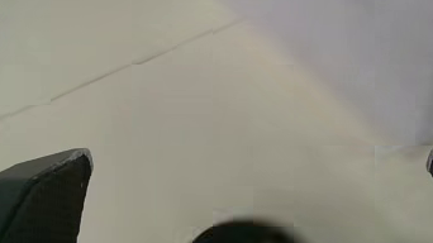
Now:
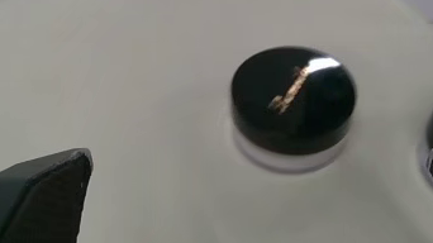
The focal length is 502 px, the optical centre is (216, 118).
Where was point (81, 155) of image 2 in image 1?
on the gripper
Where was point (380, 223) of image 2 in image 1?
out of view
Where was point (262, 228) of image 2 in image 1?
out of view
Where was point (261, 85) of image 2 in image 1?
out of view
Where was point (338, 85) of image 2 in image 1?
out of view
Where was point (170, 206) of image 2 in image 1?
out of view
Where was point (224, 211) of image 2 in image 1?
out of view
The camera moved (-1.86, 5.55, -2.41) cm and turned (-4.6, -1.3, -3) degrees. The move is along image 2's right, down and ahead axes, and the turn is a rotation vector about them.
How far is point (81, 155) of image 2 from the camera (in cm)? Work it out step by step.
In image 1: it moves with the camera, so can't triangulate
Depth by eye ≈ 9.6 cm
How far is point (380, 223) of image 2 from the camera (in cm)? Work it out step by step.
In image 1: out of view, so can't triangulate
Depth by eye ≈ 18.2 cm
